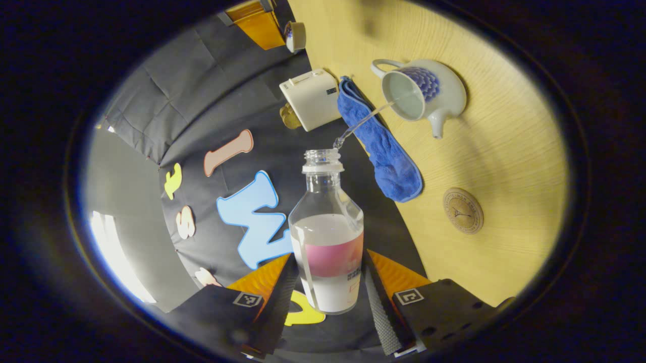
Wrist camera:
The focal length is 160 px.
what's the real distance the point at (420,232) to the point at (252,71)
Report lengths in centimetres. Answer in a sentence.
A straight line from the point at (420,232) to the point at (252,71) would be 91.8 centimetres long.

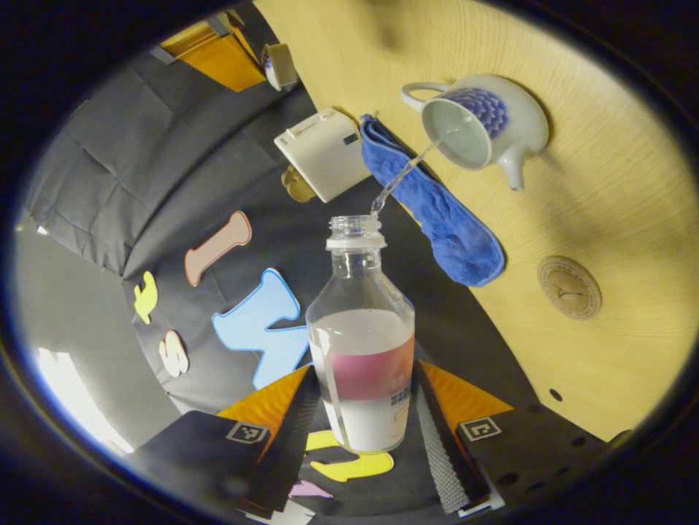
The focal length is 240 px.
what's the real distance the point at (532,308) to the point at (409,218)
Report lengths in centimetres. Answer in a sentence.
A straight line from the point at (532,308) to the point at (409,218) would be 34.4 centimetres long.

